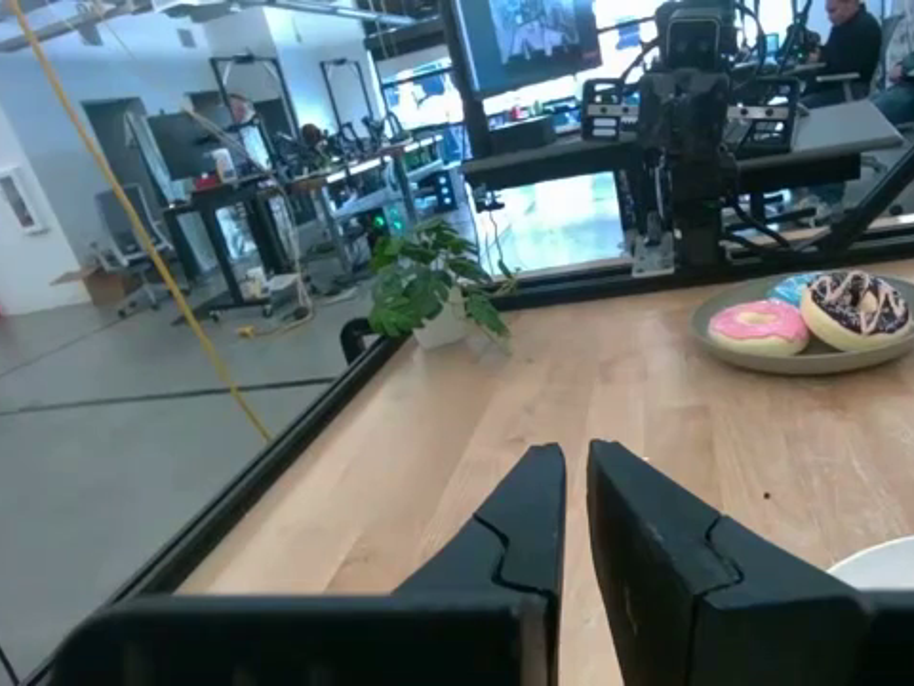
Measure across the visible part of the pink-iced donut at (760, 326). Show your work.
Real size ≈ 7.3 cm
Opposite edges: (709, 327), (806, 327)
Size in the image = 806 - 709 = 97 px
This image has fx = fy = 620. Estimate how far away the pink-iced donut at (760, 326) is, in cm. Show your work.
Depth = focal length * real size / size in the image = 620 * 7.3 / 97 = 46.7 cm
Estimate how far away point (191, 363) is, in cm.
318.6
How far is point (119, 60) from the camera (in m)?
3.96
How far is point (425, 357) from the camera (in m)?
0.65
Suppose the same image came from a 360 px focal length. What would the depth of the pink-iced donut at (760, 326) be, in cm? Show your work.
Depth = focal length * real size / size in the image = 360 * 7.3 / 97 = 27.1 cm
